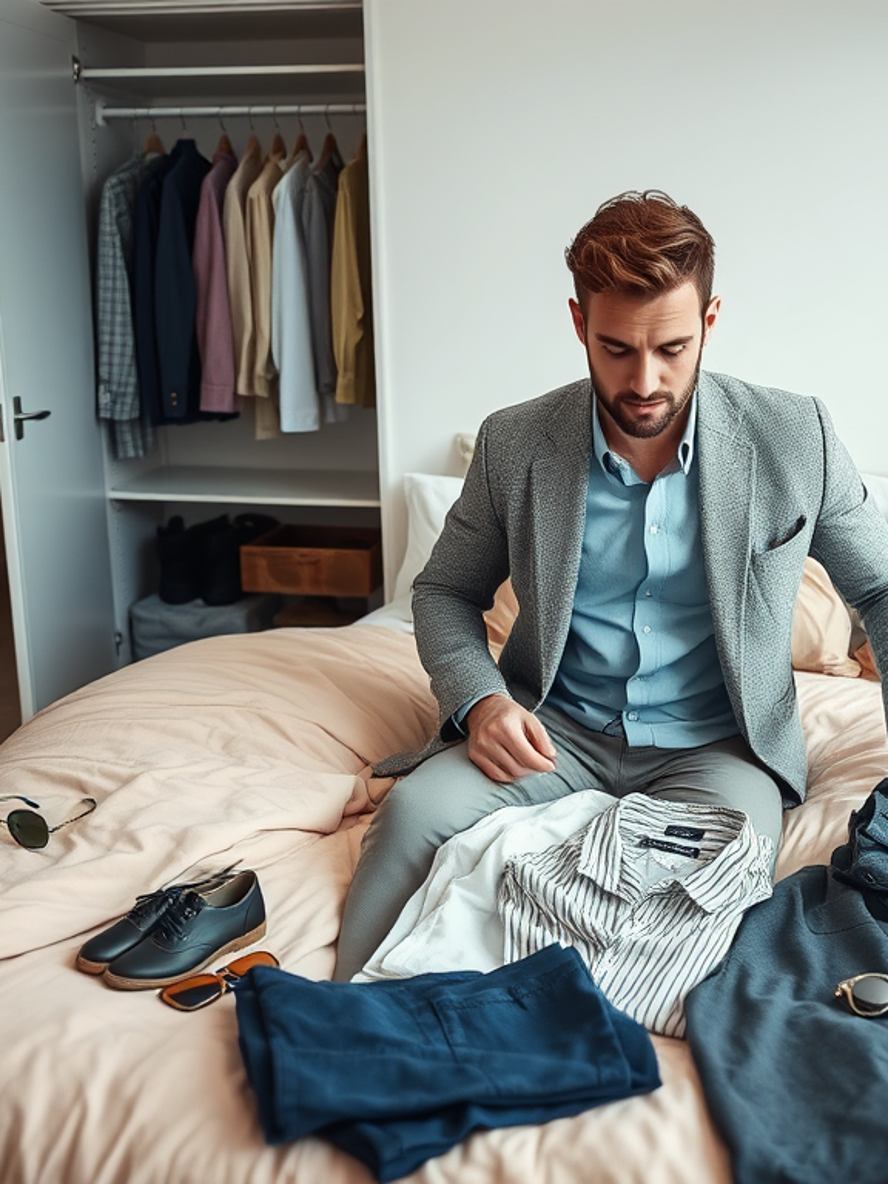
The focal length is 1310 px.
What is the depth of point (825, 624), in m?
2.54
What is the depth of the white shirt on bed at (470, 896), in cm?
150.0
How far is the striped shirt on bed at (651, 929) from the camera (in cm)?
147.1
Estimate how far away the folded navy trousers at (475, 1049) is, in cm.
119.5
